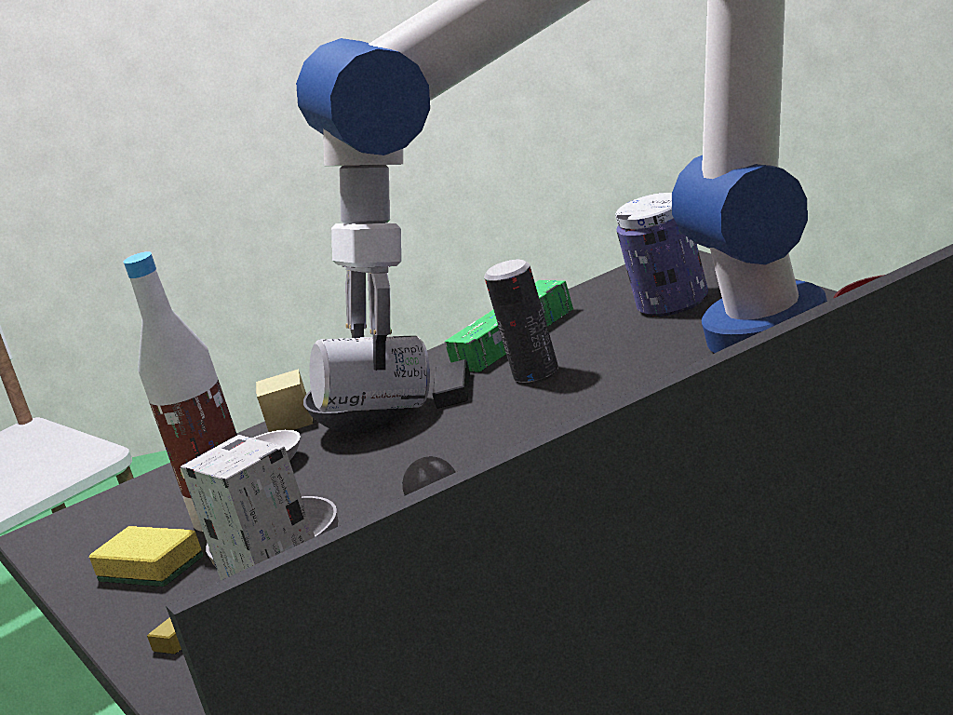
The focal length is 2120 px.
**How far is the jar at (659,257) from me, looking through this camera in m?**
2.45

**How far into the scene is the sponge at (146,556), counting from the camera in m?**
2.16

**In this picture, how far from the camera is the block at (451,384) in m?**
2.41

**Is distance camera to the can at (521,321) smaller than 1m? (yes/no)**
no

